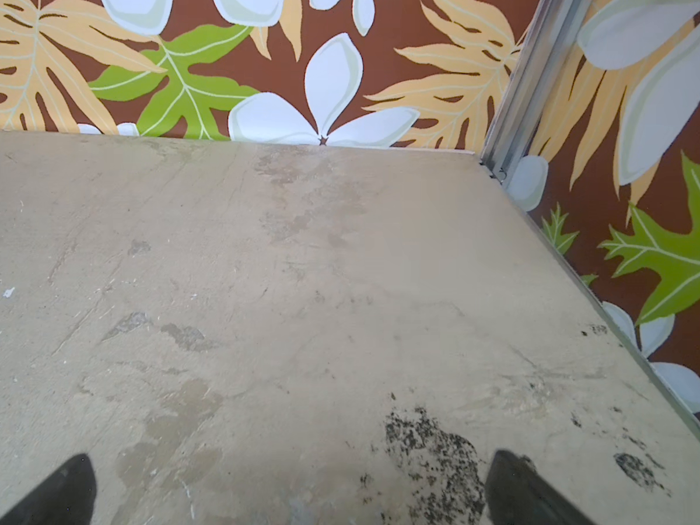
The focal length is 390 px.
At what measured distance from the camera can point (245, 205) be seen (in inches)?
13.44

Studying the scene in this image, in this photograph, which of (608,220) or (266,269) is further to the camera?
(608,220)

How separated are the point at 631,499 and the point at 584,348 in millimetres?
90

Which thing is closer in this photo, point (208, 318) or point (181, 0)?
point (208, 318)

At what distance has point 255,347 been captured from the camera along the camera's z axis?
9.28 inches

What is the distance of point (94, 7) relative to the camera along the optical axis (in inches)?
13.97

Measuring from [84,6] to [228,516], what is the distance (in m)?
0.444

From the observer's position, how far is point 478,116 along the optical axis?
1.678 ft

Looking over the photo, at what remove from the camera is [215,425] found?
19.7 cm

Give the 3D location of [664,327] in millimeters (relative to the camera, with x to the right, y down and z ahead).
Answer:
(240, 46, 352)

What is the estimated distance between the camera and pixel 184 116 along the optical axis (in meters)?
0.437

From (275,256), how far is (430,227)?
5.70 inches

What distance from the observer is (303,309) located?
266 mm

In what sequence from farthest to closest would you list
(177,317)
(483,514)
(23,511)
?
(177,317)
(483,514)
(23,511)

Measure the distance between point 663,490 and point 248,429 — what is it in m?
0.210

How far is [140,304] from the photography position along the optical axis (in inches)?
9.51

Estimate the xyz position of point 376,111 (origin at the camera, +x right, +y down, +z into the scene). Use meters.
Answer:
(0.029, -0.171, 0.481)

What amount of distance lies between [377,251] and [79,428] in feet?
0.755

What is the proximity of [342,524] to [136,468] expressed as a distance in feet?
0.322

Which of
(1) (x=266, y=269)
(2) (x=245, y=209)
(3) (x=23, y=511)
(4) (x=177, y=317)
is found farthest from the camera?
(2) (x=245, y=209)

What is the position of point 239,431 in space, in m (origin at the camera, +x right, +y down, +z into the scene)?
(-0.058, 0.081, 0.198)

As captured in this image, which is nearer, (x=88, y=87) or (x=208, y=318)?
(x=208, y=318)

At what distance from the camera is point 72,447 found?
174 mm
